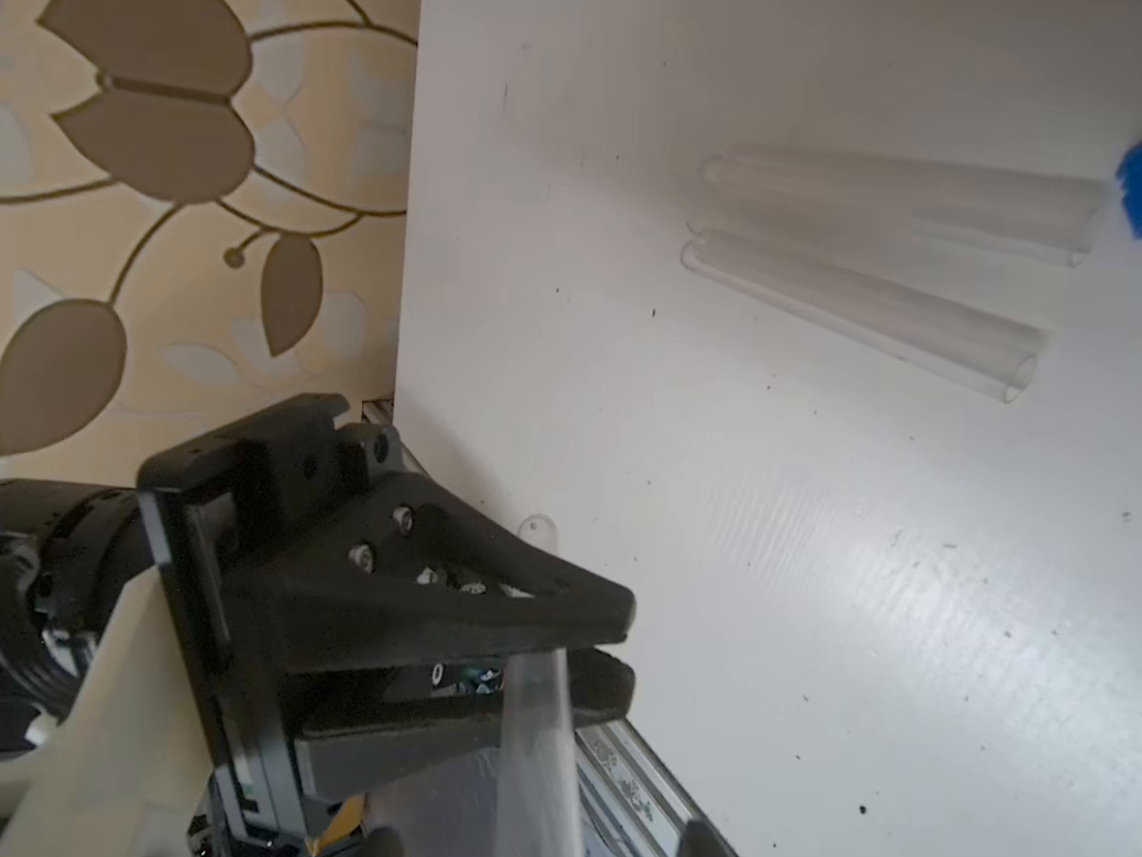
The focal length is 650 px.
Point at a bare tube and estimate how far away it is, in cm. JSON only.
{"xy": [976, 348], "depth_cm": 20.7}
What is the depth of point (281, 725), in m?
0.16
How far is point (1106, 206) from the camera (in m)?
0.18
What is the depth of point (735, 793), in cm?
31.7
